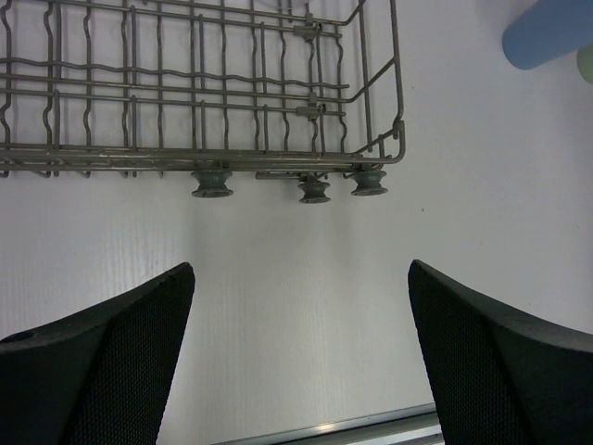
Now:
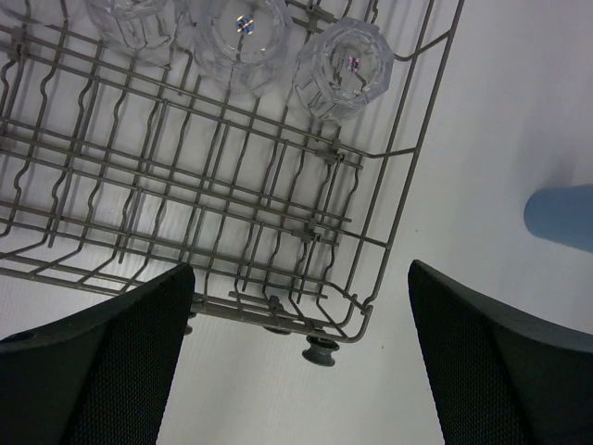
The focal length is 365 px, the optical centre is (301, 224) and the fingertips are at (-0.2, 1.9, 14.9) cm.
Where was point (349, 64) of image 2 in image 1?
out of view
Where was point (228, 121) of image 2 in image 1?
[200, 17]
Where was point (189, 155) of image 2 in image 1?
[172, 58]
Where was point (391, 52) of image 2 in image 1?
out of view
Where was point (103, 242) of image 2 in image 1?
[110, 165]
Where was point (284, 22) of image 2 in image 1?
out of view
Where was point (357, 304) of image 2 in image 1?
[386, 135]
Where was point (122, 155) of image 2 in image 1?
[105, 69]
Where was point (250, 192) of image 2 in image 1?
[243, 79]
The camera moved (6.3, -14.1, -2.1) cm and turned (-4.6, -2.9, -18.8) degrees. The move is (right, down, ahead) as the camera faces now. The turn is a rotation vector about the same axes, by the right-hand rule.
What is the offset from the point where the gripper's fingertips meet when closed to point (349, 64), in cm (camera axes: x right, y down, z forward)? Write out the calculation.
Same point in image 1: out of view, so can't triangulate
Estimated depth ≈ 28.0 cm
Right of the camera = (x − centre x) × depth / focal length = (349 − 301) × 28.0 / 365 = 3.7 cm
Down from the camera = (y − centre y) × depth / focal length = (64 − 224) × 28.0 / 365 = -12.3 cm
From the fingertips = (right, down, depth) − fingertips = (3.7, -12.3, 28.0) − (-0.2, 1.9, 14.9) = (3.9, -14.2, 13.1) cm
Between the fingers? no
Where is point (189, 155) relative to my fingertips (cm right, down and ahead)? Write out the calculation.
Same point in image 1: (172, 58)
Lens distortion: small
Without the rotation = (172, 58) rotated by (4.6, 2.9, 18.8) degrees = (254, -7)
Shift in y = -7 − 155 = -162 px
Pixels from centre = -7 − 224 = -231 px
Depth = (focal length × move down − pixels from centre × move ahead) / shift = (365 × (-14.1) − (-231) × (-2.1)) / (-162) = (-5146.5 − 485.1) / (-162) = -5631.6 / (-162) = 34.8 cm
Right of the camera = (x − centre x) × depth / focal length = (189 − 301) × 34.8 / 365 = -10.7 cm
Down from the camera = (y − centre y) × depth / focal length = (155 − 224) × 34.8 / 365 = -6.6 cm
From the fingertips = (right, down, depth) − fingertips = (-10.7, -6.6, 34.8) − (-0.2, 1.9, 14.9) = (-10.5, -8.5, 19.9) cm
Between the fingers? no
